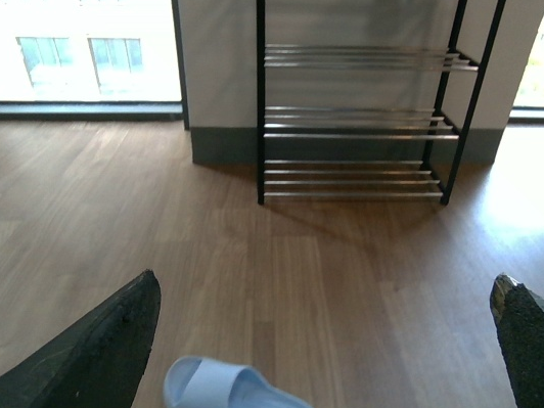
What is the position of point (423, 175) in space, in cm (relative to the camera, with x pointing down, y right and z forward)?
(-8.2, 43.4, 114.8)

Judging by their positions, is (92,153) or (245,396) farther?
(92,153)

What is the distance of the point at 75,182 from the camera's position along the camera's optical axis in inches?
46.03

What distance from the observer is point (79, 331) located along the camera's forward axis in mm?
77

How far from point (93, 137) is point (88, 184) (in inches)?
14.26

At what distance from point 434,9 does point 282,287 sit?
75.6 cm

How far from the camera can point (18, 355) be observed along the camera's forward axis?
0.664 metres

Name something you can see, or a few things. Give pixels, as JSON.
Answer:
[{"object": "shoe rack", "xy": [367, 91]}]

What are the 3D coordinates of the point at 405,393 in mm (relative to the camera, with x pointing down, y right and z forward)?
(283, 200, 605)

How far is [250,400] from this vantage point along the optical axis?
23.00 inches

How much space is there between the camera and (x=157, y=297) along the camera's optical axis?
0.100 meters

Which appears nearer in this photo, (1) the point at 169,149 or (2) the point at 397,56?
(2) the point at 397,56

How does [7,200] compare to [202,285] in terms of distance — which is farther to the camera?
[7,200]

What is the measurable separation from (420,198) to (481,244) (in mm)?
205

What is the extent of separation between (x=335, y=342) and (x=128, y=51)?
58.41 inches

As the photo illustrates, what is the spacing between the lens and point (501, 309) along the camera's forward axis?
0.092 m

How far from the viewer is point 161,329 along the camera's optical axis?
0.708 meters

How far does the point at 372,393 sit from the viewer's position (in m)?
0.607
